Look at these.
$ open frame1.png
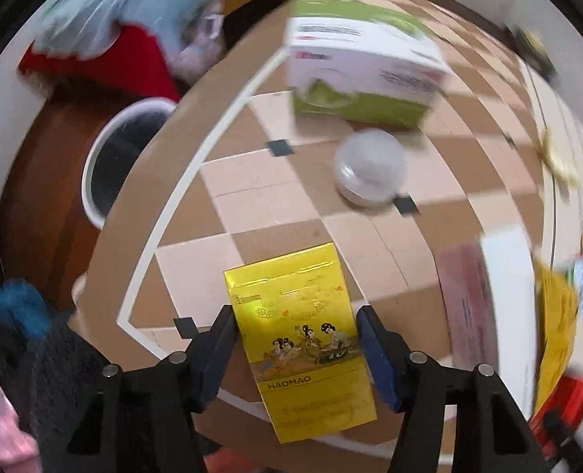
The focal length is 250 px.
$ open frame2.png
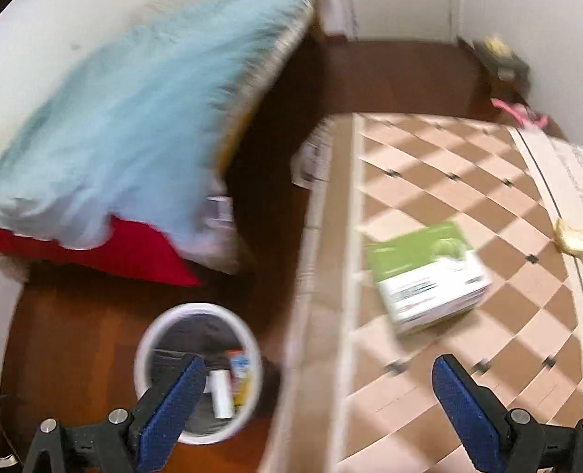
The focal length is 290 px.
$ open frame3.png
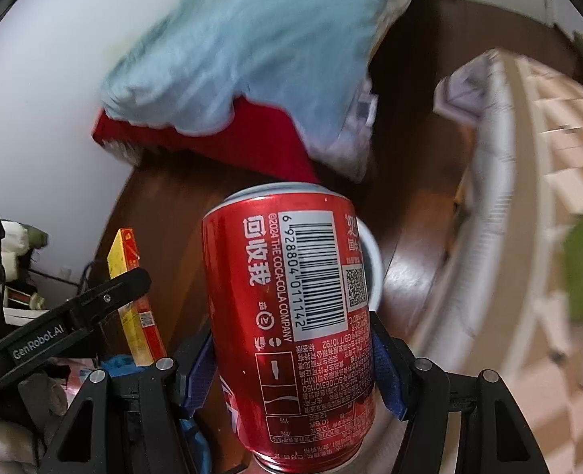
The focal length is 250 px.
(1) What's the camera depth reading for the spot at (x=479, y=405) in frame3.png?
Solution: Roughly 49 mm
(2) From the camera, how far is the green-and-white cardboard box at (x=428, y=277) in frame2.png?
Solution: Roughly 201 mm
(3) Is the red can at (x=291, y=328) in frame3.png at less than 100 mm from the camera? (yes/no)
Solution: Yes
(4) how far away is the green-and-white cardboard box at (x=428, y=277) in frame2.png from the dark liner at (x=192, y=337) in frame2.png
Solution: Roughly 499 mm
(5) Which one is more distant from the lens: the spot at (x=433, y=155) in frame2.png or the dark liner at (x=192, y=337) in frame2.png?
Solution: The dark liner at (x=192, y=337) in frame2.png
